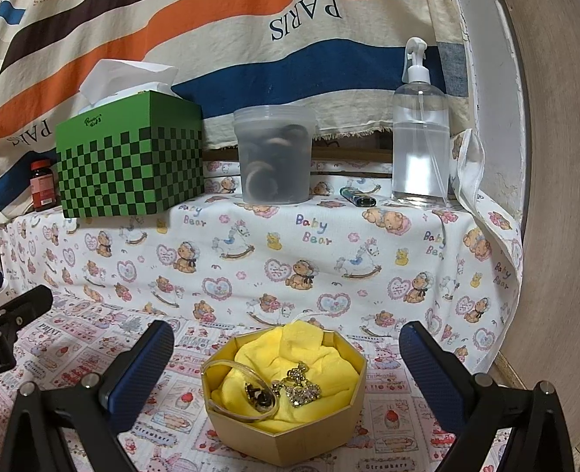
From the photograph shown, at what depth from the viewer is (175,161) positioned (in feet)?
0.93

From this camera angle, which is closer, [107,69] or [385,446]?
[385,446]

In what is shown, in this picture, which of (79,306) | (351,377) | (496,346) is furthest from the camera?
(79,306)

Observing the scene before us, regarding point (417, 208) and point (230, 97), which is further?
point (230, 97)

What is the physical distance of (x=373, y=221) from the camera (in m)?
0.25

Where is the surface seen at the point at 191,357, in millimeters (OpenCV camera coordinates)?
(-102, 125, 242)

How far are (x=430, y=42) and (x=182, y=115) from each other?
0.32 metres

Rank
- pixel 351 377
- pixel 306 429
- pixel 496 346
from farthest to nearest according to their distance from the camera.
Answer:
pixel 496 346
pixel 351 377
pixel 306 429

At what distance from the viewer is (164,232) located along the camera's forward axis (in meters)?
0.28

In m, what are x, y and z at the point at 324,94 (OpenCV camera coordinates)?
(0.040, -0.163, 0.275)

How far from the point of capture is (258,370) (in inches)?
8.15

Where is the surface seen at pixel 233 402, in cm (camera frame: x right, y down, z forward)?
(-4.0, 11.8, 15.9)

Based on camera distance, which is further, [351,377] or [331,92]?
[331,92]

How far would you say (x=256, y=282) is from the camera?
11.27 inches

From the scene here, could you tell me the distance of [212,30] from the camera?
0.896ft

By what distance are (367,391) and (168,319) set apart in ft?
0.82

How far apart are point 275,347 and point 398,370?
12.6 cm

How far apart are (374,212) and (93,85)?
396 mm

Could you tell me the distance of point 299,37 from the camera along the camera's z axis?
0.26 meters

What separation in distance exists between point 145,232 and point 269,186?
157 mm

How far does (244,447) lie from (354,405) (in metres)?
0.08

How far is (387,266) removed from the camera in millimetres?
256

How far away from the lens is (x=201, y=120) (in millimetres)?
344
